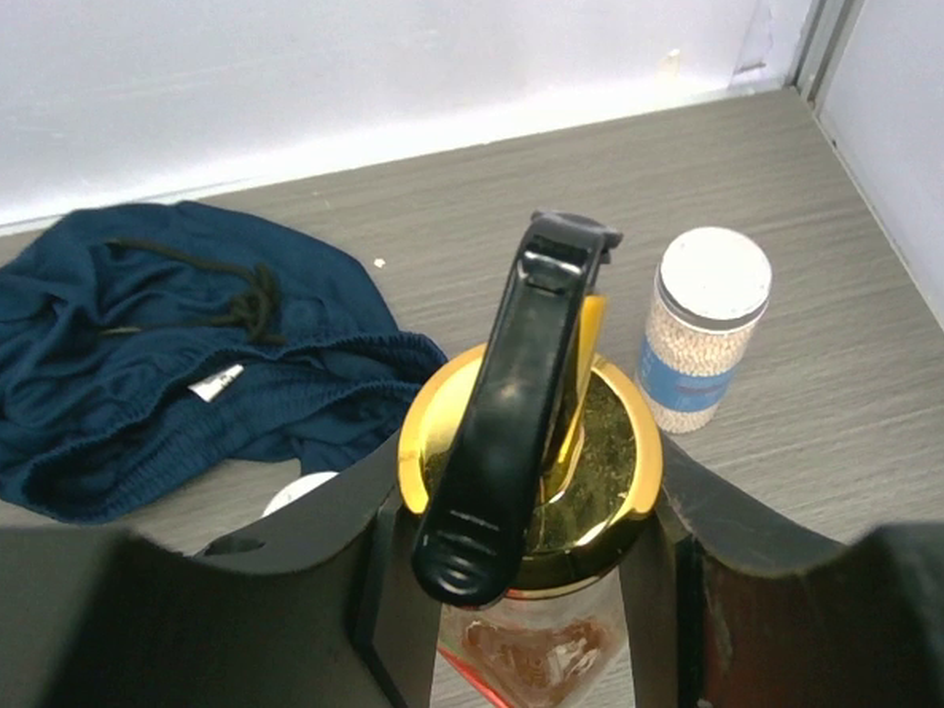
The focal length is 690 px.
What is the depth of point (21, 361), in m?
0.460
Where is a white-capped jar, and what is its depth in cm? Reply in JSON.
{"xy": [713, 274], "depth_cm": 34.7}
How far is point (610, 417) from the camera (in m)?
0.108
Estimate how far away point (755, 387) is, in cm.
47.8
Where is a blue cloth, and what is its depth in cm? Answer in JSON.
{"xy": [94, 433], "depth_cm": 43.9}
